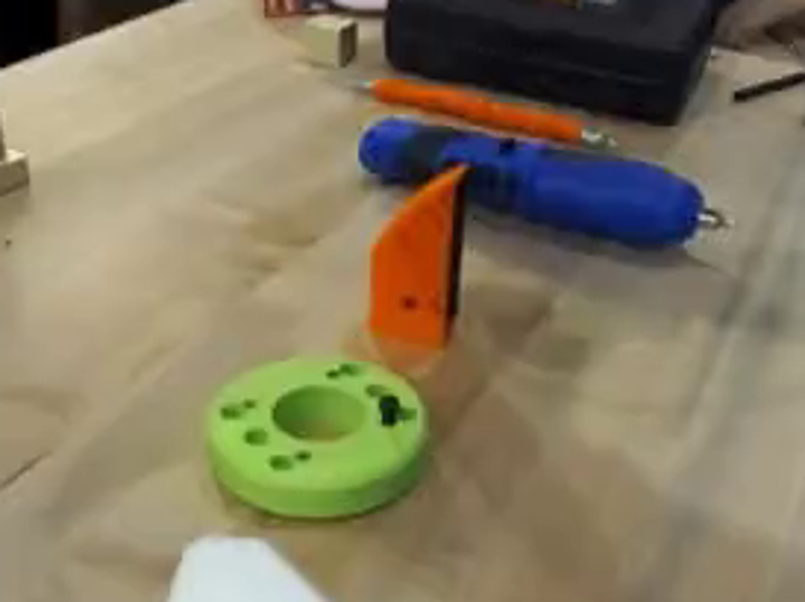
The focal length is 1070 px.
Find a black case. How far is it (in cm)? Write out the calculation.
Location: (603, 54)
Edges: (389, 4), (704, 60)
Span in the image = √((704 - 389)² + (60 - 4)²) = 320 px
True span ≈ 23.4 cm
Distance from the camera = focal length × true span / span in the image = 1070 × 23.4 / 320 = 78.2 cm
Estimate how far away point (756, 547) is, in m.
0.42
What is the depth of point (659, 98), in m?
0.76
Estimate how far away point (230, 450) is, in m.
0.41
